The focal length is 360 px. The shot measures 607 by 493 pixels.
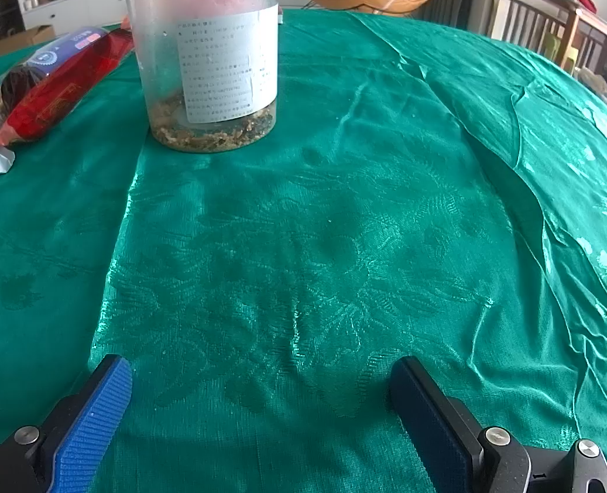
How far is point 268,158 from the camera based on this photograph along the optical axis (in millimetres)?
178

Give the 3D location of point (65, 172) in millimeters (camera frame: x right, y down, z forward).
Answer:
(-130, -43, 165)

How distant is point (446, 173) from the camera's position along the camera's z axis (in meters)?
0.18

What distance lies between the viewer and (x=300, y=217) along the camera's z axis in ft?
0.50

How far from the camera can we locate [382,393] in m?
0.10

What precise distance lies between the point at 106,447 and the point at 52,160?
0.17 meters

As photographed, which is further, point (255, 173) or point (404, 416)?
point (255, 173)

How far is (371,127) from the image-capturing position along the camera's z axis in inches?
8.10

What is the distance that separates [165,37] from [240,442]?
160 millimetres

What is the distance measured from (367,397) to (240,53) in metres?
0.15

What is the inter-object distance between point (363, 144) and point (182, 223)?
10.6 centimetres

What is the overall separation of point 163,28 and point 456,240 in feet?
0.52

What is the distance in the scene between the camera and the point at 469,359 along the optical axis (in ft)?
0.37

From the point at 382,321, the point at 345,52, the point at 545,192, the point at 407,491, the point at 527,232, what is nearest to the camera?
the point at 407,491

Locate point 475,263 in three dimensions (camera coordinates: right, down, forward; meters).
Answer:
(0.074, 0.006, 0.142)

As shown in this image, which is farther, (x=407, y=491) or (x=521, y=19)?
(x=521, y=19)

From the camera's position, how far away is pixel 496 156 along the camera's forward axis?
0.19 metres

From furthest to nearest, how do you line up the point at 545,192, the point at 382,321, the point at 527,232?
1. the point at 545,192
2. the point at 527,232
3. the point at 382,321

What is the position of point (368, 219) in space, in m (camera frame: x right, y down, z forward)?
(0.028, -0.011, 0.153)

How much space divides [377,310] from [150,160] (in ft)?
0.44

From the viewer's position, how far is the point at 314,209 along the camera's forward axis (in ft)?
0.51

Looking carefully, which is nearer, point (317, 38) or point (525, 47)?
point (317, 38)

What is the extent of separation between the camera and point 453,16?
1.77 metres
